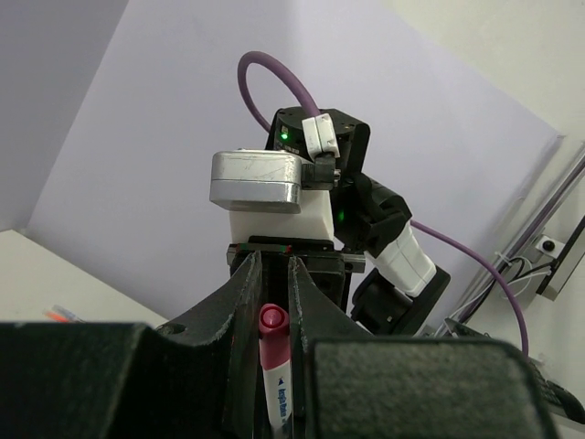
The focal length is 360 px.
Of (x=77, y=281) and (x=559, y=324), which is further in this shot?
(x=559, y=324)

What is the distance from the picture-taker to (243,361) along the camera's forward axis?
0.084 metres

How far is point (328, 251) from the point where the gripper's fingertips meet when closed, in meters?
0.058

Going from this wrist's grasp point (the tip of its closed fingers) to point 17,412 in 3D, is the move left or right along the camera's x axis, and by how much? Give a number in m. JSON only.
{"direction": "left", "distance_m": 0.018}

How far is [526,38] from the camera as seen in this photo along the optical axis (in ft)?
2.605

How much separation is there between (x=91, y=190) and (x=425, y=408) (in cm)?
97.2

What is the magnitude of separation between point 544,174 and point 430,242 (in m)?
0.307

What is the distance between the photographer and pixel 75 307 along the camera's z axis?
72.8cm

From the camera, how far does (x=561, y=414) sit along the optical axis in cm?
77.7

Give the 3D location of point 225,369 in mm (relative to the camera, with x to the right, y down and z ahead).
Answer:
(-12, 26, 63)

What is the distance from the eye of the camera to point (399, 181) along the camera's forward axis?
841mm

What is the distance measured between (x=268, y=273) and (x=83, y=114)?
83.5 centimetres

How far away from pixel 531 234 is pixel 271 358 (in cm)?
84.7

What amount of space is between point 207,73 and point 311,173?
72.8 cm

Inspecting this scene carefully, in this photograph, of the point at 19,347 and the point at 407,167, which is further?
the point at 407,167

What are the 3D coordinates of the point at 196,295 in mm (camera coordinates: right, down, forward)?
(-240, 186, 902)

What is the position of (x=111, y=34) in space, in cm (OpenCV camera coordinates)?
(-40.0, -41.7, 78.6)

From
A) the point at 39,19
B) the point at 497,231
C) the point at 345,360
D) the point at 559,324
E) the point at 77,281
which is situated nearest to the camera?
the point at 345,360

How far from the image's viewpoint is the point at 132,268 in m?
0.894

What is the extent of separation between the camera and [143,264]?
0.891m

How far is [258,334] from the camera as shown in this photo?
11.9cm

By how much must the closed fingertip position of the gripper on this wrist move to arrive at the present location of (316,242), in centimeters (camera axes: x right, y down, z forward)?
(2.1, -0.6, 5.7)

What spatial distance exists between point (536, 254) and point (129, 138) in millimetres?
964

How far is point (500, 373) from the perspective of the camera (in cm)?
3.3

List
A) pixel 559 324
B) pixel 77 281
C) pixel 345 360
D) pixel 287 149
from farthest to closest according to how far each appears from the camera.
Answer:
pixel 559 324, pixel 77 281, pixel 287 149, pixel 345 360

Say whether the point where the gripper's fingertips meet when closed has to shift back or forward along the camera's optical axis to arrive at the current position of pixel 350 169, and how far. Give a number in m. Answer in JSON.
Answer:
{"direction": "forward", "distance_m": 0.131}
